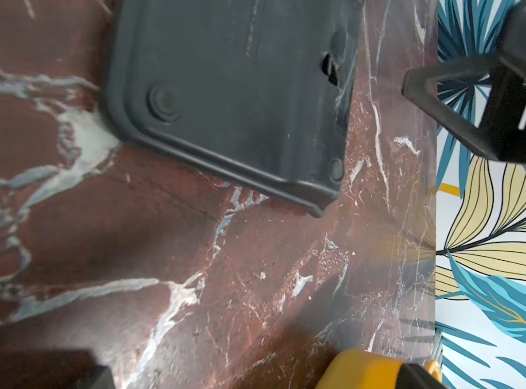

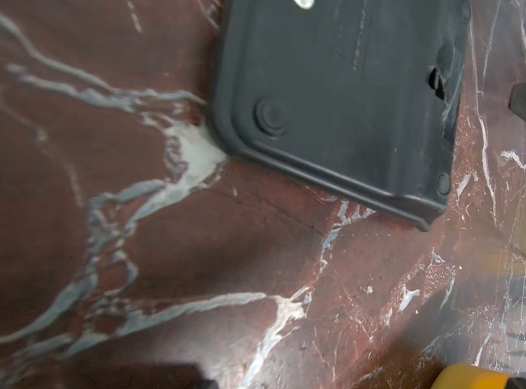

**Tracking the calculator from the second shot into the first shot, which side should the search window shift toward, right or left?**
left

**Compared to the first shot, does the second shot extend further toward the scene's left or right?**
left

